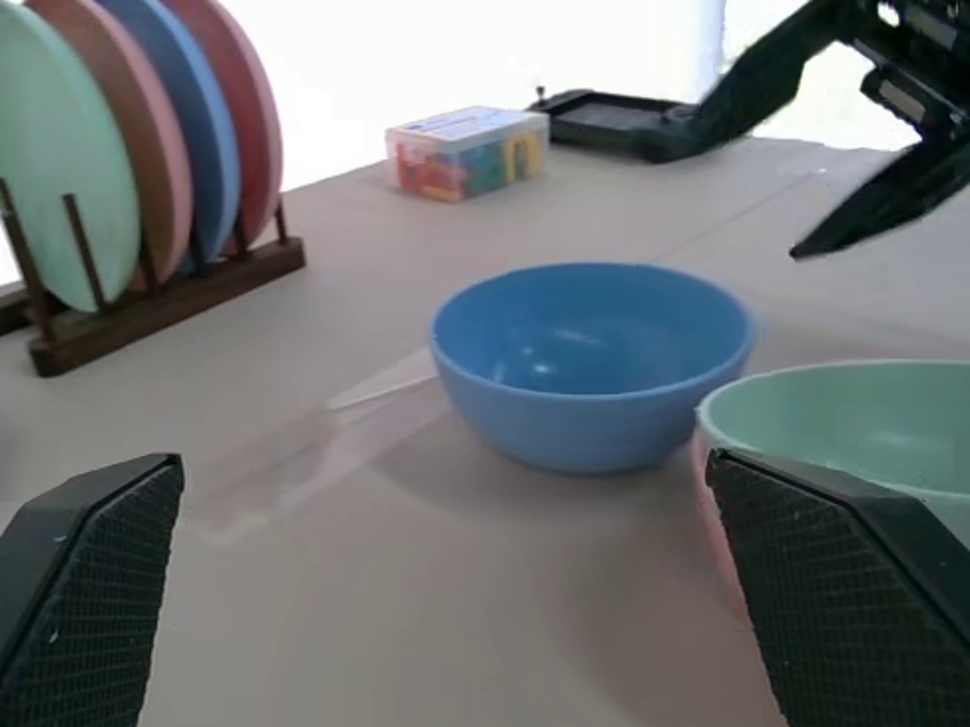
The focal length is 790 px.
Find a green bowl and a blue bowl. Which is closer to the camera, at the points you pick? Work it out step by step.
Green bowl: at (869, 437), depth ~ 27.7 cm
Blue bowl: at (590, 359), depth ~ 38.0 cm
Comparison: 27.7 < 38.0
Closer: green bowl
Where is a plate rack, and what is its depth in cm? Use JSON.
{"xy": [134, 299], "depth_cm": 51.4}
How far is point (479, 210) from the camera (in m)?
0.665
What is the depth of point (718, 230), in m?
0.552
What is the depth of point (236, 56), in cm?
47.6
